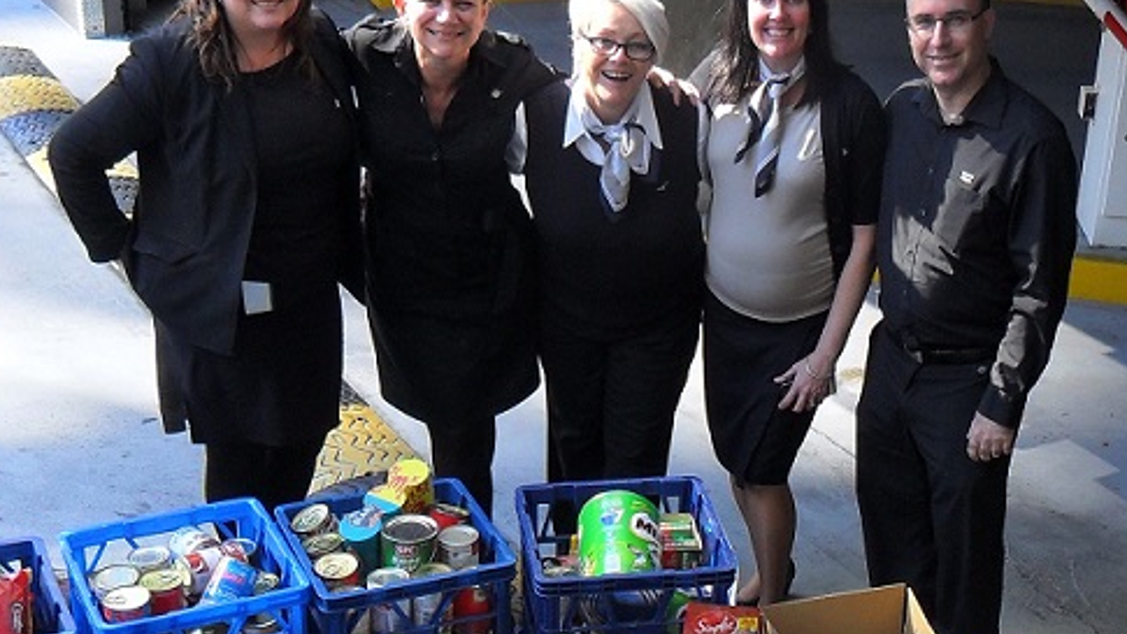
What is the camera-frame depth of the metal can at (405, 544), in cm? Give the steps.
Edges: (408, 513), (408, 573)
Actual size across the view ≈ 12.8 cm
Apparent size = 573 - 513 = 60 px
Focal length ≈ 1710 px
Distance = focal length × actual size / apparent size = 1710 × 12.8 / 60 = 364.8 cm
